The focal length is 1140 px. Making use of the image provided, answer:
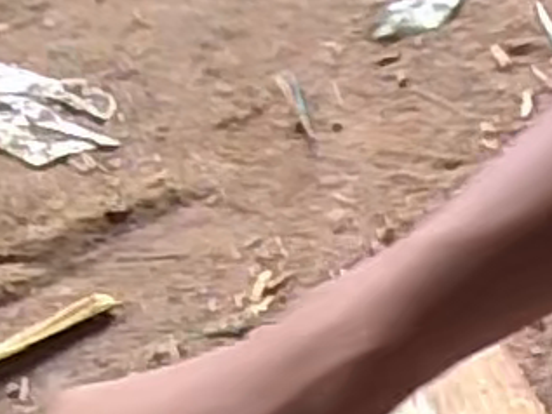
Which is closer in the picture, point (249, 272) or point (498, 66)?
point (249, 272)

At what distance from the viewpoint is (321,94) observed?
640 millimetres

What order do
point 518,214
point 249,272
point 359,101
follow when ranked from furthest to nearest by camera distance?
point 359,101 → point 249,272 → point 518,214

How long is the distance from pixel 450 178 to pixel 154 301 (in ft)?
0.531

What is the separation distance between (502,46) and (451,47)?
29mm

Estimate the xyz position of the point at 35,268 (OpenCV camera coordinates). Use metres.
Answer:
(-0.116, 0.030, 0.568)

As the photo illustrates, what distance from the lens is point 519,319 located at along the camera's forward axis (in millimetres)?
312

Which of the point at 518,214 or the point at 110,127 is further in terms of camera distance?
the point at 110,127

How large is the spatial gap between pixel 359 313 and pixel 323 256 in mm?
258

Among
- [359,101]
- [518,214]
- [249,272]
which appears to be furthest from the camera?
[359,101]

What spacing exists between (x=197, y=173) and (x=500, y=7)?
0.211 m

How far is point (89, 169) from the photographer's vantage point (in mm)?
617

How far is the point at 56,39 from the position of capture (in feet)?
2.303

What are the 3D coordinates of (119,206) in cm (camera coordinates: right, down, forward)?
(-7.9, 0.0, 58.9)

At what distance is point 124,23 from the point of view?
2.314ft

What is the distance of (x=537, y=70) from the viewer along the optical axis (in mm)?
627

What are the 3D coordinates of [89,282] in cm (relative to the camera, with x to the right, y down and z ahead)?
(-8.9, 3.7, 56.0)

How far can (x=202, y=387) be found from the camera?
1.014 feet

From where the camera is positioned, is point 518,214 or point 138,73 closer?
point 518,214

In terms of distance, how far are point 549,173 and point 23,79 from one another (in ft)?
1.437

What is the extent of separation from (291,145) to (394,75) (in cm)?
7.8

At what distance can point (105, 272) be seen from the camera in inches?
22.16

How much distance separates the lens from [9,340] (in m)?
0.530
